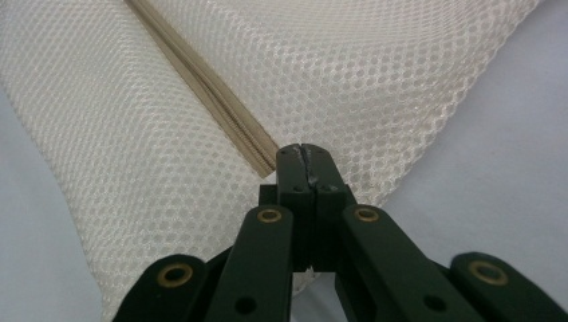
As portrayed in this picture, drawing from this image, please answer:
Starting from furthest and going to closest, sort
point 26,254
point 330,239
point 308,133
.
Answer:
point 26,254 > point 308,133 > point 330,239

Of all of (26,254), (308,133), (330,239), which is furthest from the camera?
(26,254)

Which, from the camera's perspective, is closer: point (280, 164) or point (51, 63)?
point (280, 164)

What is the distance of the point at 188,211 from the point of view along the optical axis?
92 millimetres

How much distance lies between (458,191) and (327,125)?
0.188 ft

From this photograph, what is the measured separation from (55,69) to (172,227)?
0.12m

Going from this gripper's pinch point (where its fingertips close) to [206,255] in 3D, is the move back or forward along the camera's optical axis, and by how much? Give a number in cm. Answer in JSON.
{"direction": "back", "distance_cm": 2.4}

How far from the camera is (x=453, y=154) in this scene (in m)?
0.12

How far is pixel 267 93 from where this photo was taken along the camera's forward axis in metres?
0.11

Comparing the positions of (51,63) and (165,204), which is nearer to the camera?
(165,204)

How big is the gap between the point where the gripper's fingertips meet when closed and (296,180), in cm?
3.3

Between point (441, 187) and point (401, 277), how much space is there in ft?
0.24

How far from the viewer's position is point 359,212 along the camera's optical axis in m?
0.07

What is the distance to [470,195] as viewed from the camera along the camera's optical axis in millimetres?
108

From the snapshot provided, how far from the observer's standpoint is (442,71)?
95 mm

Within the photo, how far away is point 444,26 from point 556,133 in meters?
0.06

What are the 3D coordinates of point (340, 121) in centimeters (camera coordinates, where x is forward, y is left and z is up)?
(9.8, -1.9, 1.3)

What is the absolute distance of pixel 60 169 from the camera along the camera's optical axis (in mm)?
117

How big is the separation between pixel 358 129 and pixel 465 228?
0.05 m

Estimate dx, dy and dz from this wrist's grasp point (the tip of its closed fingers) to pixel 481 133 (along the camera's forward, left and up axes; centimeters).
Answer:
(0.4, -7.1, 1.8)

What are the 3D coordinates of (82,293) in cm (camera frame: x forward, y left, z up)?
(12.7, 8.9, -5.8)

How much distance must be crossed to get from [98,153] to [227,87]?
0.189ft

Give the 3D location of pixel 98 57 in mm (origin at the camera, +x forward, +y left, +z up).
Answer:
(150, 96, 54)

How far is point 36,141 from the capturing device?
0.433 feet

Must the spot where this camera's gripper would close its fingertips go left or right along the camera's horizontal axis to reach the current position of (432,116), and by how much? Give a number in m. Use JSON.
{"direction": "right", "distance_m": 0.040}

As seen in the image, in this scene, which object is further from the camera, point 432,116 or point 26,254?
point 26,254

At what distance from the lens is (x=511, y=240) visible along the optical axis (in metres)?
0.10
